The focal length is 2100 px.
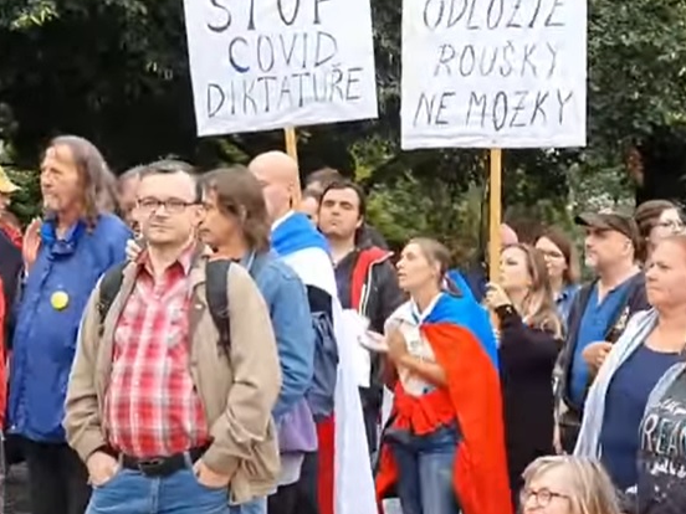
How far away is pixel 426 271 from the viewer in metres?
8.34

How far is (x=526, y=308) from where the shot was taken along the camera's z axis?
8.87 meters

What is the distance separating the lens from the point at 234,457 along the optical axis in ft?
19.5

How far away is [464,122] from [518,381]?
1577 mm

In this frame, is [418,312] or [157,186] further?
[418,312]

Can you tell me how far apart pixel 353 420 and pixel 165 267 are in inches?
69.6

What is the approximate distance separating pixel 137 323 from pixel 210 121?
346cm

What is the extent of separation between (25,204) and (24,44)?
37.2ft

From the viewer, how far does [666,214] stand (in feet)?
27.9

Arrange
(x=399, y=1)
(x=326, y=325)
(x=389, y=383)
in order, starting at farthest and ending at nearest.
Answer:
(x=399, y=1) → (x=389, y=383) → (x=326, y=325)

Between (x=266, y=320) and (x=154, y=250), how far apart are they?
1.28 feet

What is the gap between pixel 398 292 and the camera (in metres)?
9.02

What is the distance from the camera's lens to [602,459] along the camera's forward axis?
6.31m

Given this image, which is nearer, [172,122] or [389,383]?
[389,383]

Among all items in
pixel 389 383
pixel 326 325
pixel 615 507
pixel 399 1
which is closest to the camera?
pixel 615 507

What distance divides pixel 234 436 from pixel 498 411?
8.28 ft

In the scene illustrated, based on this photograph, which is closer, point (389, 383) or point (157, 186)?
point (157, 186)

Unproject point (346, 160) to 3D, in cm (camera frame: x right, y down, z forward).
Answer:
(3, -86, 1883)

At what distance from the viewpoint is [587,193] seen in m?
27.1

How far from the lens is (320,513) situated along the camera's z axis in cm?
748

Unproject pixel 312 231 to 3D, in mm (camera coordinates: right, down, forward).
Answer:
(-106, -89, 7338)

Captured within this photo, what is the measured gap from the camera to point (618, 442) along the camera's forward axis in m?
6.25

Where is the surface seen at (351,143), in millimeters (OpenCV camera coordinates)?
(70, -996, 18415)
